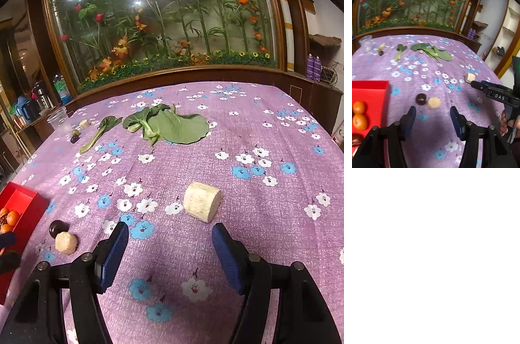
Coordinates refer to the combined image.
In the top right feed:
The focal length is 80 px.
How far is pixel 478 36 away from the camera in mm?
1314

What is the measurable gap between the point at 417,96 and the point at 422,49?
0.871 ft

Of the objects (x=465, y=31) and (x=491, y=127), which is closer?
(x=491, y=127)

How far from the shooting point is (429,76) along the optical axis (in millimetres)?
250

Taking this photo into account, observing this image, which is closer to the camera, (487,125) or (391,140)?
(391,140)

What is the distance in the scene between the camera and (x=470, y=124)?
70 mm

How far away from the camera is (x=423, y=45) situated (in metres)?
0.37

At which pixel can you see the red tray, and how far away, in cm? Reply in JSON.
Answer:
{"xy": [385, 90], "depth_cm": 14.4}

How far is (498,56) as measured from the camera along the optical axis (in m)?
1.03

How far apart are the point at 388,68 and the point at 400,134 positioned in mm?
238

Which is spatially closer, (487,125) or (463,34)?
(487,125)

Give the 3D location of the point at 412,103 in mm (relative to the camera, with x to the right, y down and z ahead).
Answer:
(-56, 46, 176)

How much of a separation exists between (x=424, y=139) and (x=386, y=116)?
9.1 cm

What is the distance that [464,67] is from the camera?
0.35 meters

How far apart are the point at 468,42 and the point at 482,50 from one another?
416 millimetres

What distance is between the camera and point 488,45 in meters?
1.22

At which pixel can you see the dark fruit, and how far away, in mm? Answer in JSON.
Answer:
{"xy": [421, 99], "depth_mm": 171}

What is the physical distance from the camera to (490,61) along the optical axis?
3.966 feet

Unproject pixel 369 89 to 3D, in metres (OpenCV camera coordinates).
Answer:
(-0.186, 0.014, 0.162)
